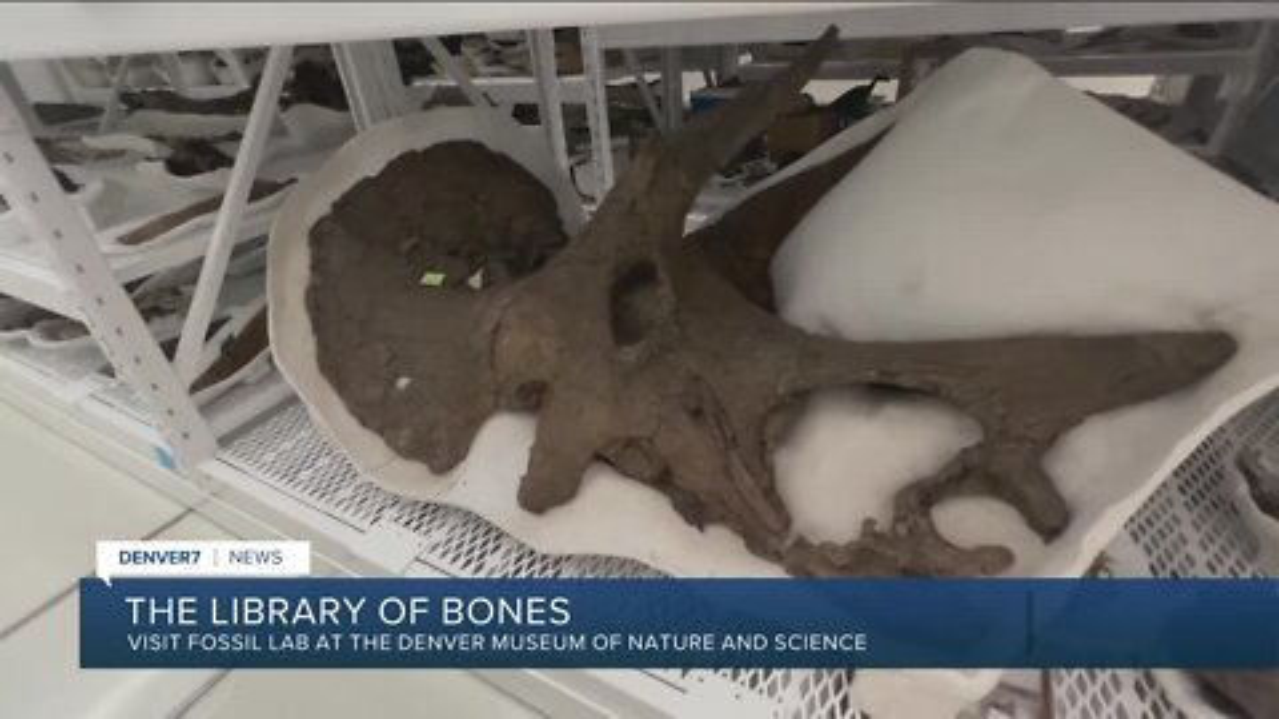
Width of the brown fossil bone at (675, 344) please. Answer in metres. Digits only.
0.86

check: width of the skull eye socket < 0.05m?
No.

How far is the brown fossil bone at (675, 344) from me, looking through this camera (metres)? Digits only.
1.37

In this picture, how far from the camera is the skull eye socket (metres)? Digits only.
1.48

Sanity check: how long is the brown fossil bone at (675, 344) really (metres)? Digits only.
1.58

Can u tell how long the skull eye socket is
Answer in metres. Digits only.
0.15

